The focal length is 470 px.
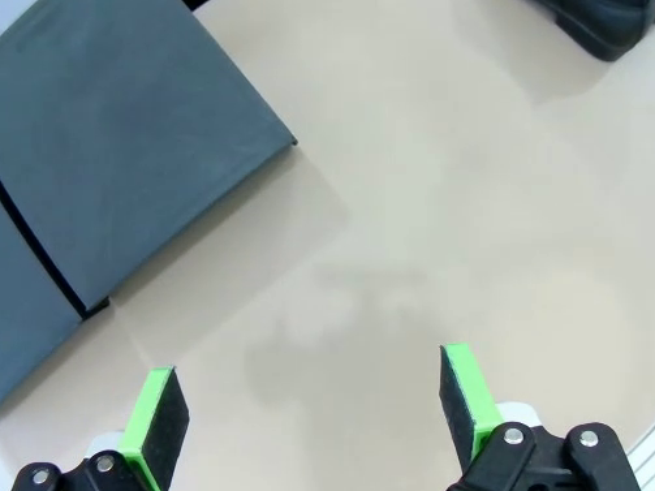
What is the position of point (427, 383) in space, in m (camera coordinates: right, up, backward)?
(0.082, -0.112, -0.369)

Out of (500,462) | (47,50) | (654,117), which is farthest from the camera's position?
(654,117)

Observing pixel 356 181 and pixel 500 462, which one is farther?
pixel 356 181

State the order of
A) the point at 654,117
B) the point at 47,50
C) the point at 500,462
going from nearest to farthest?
the point at 500,462 → the point at 47,50 → the point at 654,117

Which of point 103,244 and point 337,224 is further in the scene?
point 337,224

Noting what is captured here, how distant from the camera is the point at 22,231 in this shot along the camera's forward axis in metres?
0.337

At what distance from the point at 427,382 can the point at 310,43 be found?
32.0 cm

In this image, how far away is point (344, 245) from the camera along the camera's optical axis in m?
0.391

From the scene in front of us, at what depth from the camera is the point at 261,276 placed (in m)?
0.393

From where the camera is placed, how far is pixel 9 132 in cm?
32.8

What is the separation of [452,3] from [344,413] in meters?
0.391

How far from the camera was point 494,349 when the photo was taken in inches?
14.45

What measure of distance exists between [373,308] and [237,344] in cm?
11.7

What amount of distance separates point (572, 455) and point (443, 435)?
0.992 ft

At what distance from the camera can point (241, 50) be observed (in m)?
0.424

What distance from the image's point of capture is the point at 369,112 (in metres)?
0.404

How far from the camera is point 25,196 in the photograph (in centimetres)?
33.2

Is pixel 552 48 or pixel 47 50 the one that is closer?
pixel 47 50

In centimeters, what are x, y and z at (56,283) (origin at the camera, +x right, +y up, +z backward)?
(-21.8, -3.2, -33.8)

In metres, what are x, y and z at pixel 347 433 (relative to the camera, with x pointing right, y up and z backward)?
(0.017, -0.154, -0.370)

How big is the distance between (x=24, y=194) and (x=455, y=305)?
14.45 inches

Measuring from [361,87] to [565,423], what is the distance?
1.136 feet

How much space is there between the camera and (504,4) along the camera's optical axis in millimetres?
406
